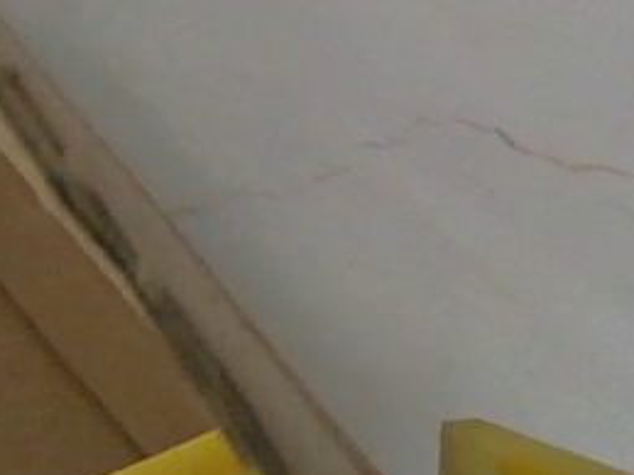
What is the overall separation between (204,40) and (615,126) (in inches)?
5.16

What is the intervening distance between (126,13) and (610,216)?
6.47 inches

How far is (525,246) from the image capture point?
0.930ft

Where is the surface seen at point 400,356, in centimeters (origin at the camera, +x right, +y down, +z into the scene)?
(2.4, 3.4, 28.2)

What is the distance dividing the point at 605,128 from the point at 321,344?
107 millimetres

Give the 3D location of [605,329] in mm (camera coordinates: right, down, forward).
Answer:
(83, 26, 278)

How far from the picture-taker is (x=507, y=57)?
293mm

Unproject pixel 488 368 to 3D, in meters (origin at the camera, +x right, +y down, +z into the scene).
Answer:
(0.049, 0.037, 0.279)

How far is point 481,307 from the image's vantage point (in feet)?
0.93

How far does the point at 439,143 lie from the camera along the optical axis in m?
0.29

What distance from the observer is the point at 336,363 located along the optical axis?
284 mm

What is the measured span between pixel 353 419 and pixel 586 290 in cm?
7.7

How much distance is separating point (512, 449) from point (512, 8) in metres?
0.23

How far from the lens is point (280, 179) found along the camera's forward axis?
0.29 meters

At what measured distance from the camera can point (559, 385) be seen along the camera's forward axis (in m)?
0.28

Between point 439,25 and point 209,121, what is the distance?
78 millimetres

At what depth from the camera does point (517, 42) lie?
293mm

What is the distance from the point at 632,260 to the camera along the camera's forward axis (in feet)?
0.92
